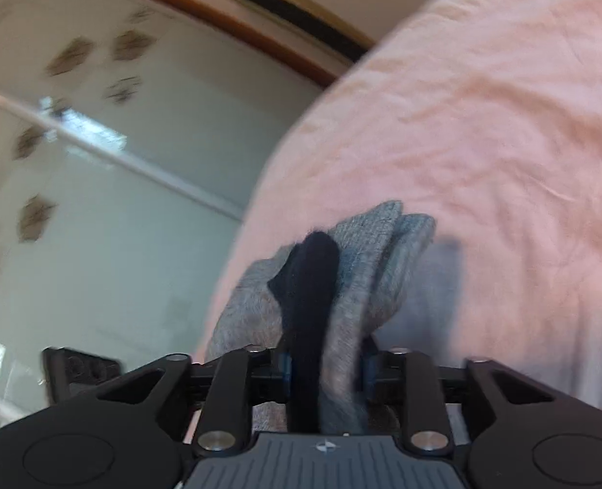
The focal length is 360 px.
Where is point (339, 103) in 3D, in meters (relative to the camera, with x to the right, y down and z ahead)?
(0.060, -0.228, 0.553)

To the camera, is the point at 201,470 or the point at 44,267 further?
the point at 44,267

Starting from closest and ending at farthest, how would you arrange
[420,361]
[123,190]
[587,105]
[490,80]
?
[420,361] → [587,105] → [490,80] → [123,190]

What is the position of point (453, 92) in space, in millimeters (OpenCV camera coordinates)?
(130, -134, 277)

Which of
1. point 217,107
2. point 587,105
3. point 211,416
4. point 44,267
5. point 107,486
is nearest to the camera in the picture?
point 107,486

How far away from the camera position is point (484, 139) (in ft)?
0.717

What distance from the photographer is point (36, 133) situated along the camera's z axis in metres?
0.793

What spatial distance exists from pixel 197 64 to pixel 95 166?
540 millimetres

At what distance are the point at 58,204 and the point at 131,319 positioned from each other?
1.169ft

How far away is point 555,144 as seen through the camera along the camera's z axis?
0.161 meters

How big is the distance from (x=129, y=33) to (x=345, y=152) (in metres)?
1.117

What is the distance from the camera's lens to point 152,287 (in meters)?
0.850

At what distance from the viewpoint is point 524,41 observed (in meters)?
0.211

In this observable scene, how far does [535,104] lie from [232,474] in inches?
9.64

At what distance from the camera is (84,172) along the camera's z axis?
83.9cm

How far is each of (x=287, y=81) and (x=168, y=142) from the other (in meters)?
0.572

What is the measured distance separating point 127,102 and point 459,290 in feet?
3.641

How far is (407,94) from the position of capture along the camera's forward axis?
13.94 inches

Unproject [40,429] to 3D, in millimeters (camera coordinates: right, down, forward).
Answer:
(-52, 35, 51)

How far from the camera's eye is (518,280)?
0.492 feet

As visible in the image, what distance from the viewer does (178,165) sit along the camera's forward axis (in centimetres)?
99.0

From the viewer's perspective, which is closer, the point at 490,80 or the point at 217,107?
the point at 490,80

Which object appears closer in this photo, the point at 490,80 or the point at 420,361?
the point at 420,361
